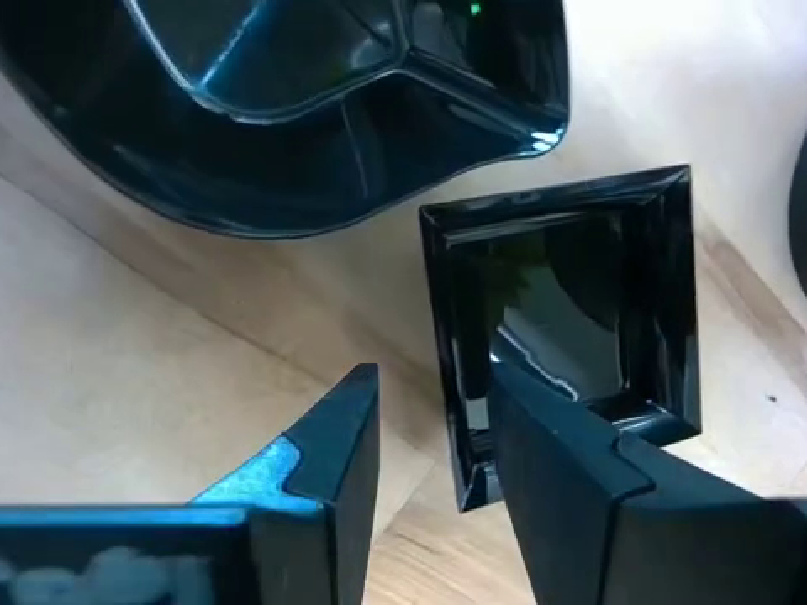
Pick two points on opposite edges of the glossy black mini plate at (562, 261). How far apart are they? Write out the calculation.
Actual size: about 5.8 cm
Edge pixels: (440, 356), (694, 321)
Size in the image = sqrt((694 - 440)^2 + (356 - 321)^2) = 256 px
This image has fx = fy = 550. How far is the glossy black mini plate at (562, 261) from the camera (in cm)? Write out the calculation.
Distance = focal length * actual size / size in the image = 550 * 5.8 / 256 = 12.5 cm
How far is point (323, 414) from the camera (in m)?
0.081
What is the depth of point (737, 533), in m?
0.042
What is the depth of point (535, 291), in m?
0.125
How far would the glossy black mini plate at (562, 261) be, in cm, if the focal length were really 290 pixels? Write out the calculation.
Distance = focal length * actual size / size in the image = 290 * 5.8 / 256 = 6.6 cm
